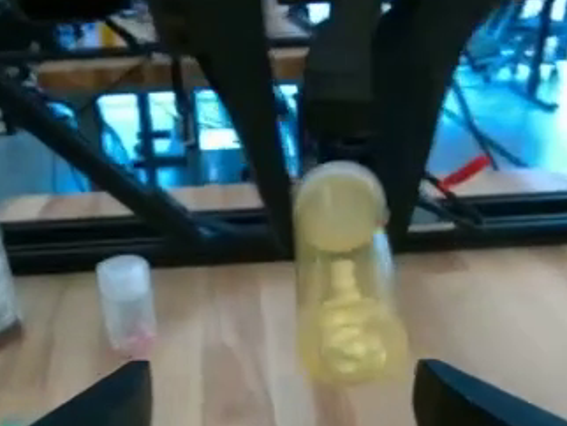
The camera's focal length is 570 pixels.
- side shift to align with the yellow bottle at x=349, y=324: 13mm right.
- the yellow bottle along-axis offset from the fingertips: 19mm.
